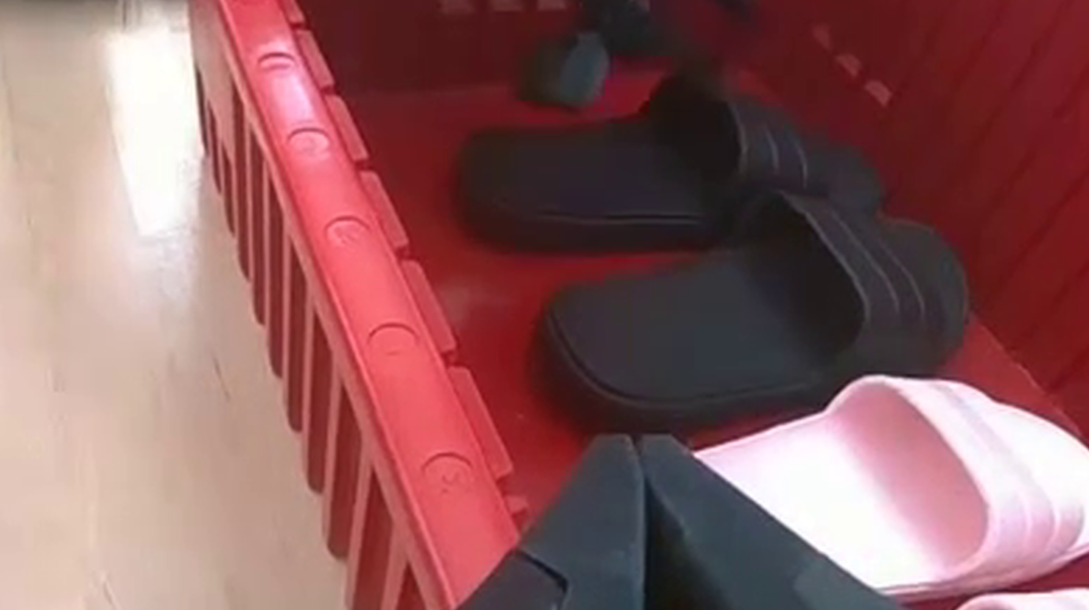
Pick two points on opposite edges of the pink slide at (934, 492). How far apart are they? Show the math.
Physical size ≈ 14.8 cm
Endpoints: (779, 425), (1080, 556)
Apparent size = sqrt((1080 - 779)^2 + (556 - 425)^2) = 328 px
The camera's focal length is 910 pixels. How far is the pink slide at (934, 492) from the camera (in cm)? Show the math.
Distance from the camera = focal length * physical size / apparent size = 910 * 14.8 / 328 = 41.1 cm
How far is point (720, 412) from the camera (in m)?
0.42
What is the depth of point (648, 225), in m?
0.49
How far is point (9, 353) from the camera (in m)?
0.39
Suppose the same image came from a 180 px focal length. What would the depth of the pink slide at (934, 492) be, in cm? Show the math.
Distance from the camera = focal length * physical size / apparent size = 180 * 14.8 / 328 = 8.1 cm
